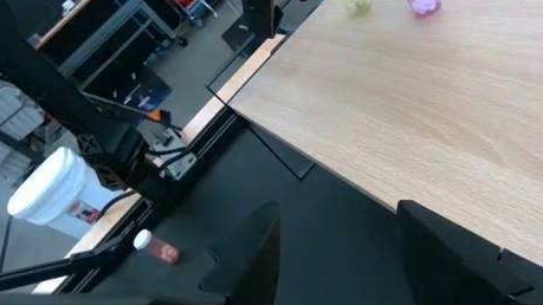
the spot at pixel 186,176 depth (from camera) - 65 centimetres.
measured distance the spot at pixel 208,96 to the spot at pixel 308,114 - 270 centimetres.
the spot at pixel 208,96 distance from lens - 293 centimetres.
the spot at pixel 2,30 to the spot at pixel 303,43 depth separation - 10 centimetres.
true distance the spot at pixel 303,43 to the spot at pixel 186,176 - 35 centimetres.
